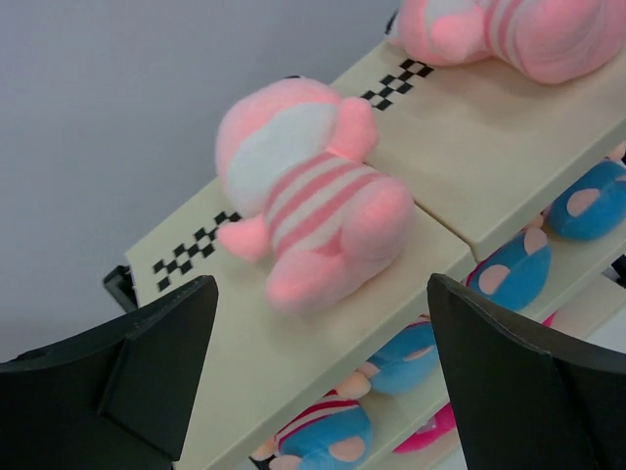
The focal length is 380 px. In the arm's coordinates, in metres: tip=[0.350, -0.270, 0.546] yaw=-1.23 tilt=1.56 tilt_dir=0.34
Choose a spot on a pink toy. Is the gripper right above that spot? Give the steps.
Pink toy: at (296, 141)
Going straight down, the gripper lands at: (390, 365)
Offset right in the picture ≈ -0.024 m
Offset up in the picture ≈ 0.123 m
Picture right, in the arm's axes = (cos(yaw), sin(yaw)) = (cos(-1.23), sin(-1.23)) = (0.334, -0.942)
Picture up, in the arm's axes = (-sin(yaw), cos(yaw)) = (0.942, 0.334)
Move = offset right * picture right + offset up * picture up = -0.024 * (0.334, -0.942) + 0.123 * (0.942, 0.334) = (0.108, 0.064) m
New position = tip + move = (0.350, -0.270) + (0.108, 0.064) = (0.458, -0.206) m
Length of the move = sqrt(0.108^2 + 0.064^2) = 0.126 m
Lined up (within 0.02 m)? 0.126 >= 0.02, so no
